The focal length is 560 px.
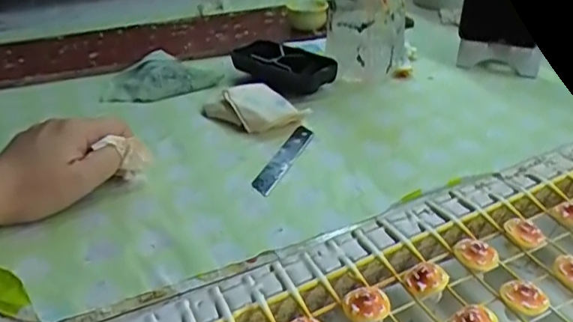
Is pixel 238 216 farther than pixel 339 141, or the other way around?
pixel 339 141

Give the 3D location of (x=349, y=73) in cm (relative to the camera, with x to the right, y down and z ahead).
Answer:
(6.2, -8.7, 55.8)

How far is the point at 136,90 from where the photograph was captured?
21.45 inches

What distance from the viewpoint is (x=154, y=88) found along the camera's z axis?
1.800ft

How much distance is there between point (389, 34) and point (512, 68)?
5.35 inches

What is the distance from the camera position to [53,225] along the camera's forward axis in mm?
370

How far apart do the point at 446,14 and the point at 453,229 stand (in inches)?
20.20

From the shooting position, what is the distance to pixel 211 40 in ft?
2.242

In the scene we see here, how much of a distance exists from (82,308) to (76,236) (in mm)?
67

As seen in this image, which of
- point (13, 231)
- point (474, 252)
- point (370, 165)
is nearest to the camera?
point (474, 252)

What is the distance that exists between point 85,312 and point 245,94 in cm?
25.1

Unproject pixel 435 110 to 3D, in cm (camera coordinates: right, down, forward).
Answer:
(13.2, -4.5, 50.3)

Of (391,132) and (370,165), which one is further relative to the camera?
(391,132)

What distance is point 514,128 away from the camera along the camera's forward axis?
469 millimetres

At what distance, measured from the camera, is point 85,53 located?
0.624 m

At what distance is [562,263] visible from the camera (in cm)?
25.7

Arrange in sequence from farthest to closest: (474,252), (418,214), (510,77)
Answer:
(510,77) → (418,214) → (474,252)

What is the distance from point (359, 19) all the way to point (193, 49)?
0.712 feet

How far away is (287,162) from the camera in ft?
1.427

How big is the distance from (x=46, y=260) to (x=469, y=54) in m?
0.446

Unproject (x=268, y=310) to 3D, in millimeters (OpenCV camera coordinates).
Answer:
(-8, 69, 260)

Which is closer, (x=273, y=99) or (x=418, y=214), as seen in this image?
(x=418, y=214)

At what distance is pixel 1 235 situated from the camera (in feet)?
1.181
